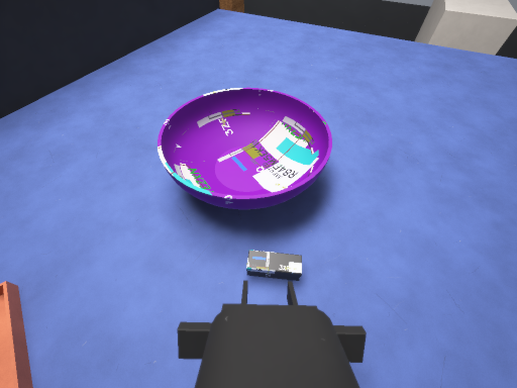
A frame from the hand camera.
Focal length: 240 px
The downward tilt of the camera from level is 52°.
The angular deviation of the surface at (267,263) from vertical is 90°.
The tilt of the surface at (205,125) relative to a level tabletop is 46°.
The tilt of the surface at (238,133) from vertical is 60°.
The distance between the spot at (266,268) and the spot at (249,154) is 18.8 cm.
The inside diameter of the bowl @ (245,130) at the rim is 20.6 cm.
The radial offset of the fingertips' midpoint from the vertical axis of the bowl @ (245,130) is 19.4 cm.
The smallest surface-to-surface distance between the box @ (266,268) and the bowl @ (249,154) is 4.3 cm.
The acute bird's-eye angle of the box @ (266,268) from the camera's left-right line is 6°.
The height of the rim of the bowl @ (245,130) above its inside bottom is 6.4 cm.
